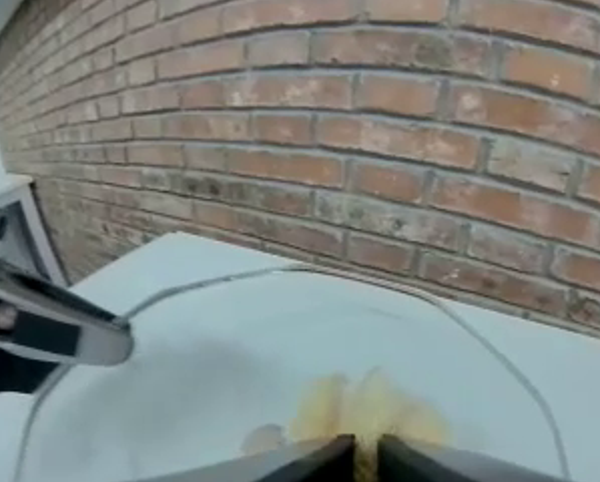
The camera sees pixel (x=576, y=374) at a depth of 201 millimeters.
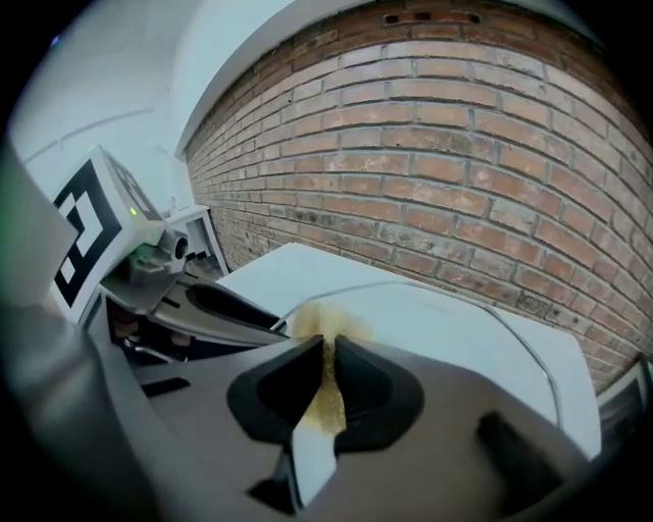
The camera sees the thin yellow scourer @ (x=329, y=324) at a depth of 121 millimeters.
